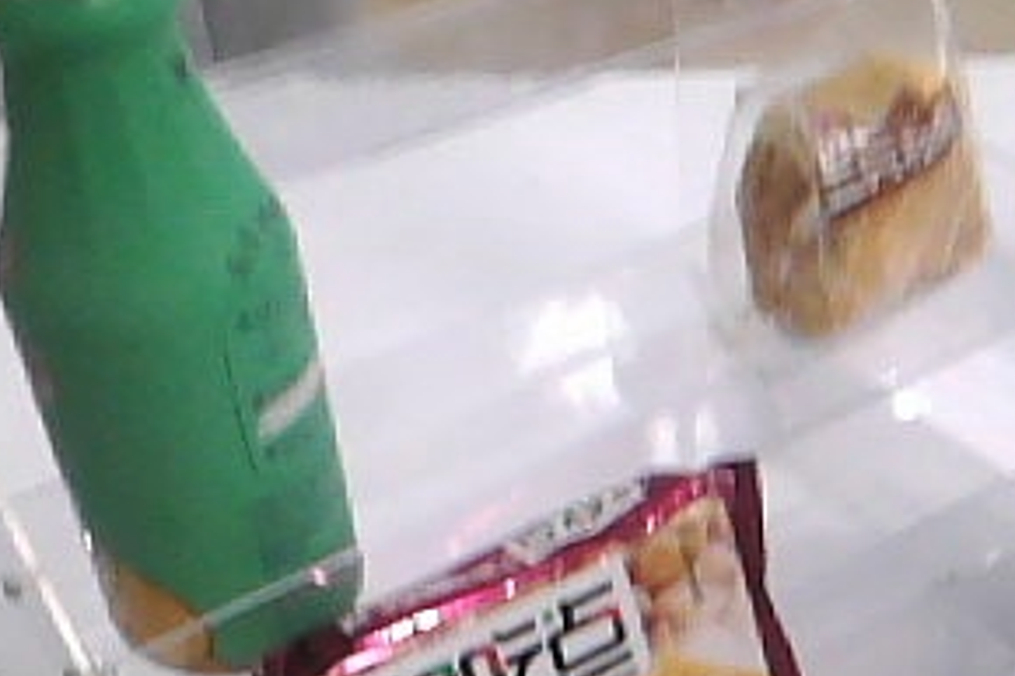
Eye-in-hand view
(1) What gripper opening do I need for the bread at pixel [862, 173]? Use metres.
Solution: Roughly 0.07 m.
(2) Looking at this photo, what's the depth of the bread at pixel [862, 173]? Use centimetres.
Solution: 49 cm, roughly.
